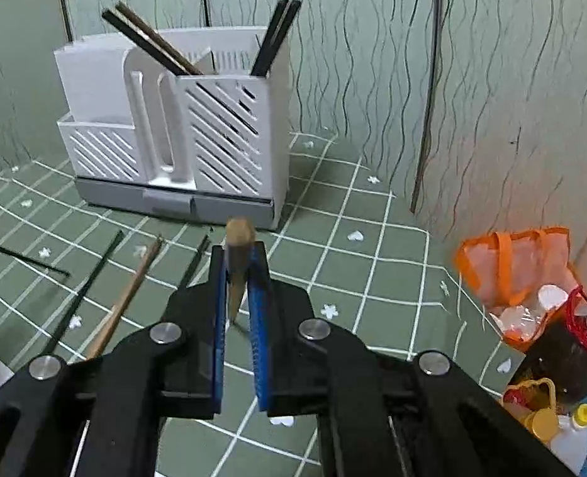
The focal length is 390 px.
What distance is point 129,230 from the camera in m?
0.386

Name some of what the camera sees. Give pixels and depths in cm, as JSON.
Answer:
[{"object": "orange bag", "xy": [514, 267], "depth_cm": 60.7}, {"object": "green checked tablecloth", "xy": [338, 267], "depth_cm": 35.9}]

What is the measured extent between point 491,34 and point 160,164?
1.799 ft

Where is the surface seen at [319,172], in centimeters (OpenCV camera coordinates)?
(3.2, -8.0, 47.0)

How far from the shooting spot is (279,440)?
239 millimetres

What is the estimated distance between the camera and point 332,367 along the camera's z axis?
0.073m

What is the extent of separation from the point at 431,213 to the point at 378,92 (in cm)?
27.7

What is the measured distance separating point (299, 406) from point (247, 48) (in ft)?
1.135

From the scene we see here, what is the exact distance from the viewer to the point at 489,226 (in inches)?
29.44

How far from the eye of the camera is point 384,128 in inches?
27.83

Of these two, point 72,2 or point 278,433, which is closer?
point 278,433

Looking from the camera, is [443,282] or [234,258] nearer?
[234,258]

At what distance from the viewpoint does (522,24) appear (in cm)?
47.9

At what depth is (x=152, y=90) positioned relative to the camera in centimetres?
30.9

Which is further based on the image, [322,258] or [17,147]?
[17,147]

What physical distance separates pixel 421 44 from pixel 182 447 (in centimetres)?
64.9

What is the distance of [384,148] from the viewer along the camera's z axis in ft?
2.407

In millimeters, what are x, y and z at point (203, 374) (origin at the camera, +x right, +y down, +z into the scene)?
(-16, 27, 71)
